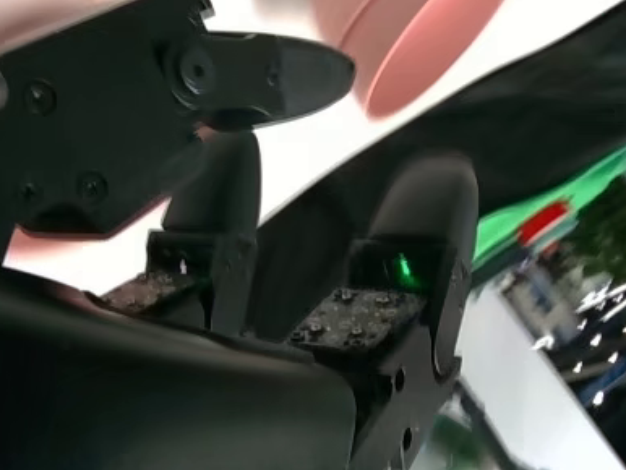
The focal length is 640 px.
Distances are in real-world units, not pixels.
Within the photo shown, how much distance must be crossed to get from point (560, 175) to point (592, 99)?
13.9cm

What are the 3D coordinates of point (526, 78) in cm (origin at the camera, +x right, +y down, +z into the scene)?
(36.0, -26.5, 104.8)

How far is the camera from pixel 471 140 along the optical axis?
106.0 cm

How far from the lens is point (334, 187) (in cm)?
106.7

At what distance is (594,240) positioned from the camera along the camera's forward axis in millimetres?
3569

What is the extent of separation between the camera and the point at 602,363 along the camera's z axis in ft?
17.320

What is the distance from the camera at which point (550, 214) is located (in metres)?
1.096

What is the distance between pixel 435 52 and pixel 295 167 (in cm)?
24.0

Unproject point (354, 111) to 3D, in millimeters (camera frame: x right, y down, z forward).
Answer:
(37, -110, 563)

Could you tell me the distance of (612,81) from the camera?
1.023 meters

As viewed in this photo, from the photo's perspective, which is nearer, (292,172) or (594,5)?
(292,172)

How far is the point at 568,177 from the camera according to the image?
104.5 cm

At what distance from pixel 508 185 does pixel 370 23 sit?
80.2cm

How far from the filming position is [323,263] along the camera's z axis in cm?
105.3

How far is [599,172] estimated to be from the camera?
1.097 m

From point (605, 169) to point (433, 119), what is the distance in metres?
0.333

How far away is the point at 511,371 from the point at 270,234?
58.09 inches

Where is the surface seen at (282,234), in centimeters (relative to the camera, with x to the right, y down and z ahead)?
(-4.8, -0.2, 106.0)

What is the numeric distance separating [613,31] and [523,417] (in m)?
1.501
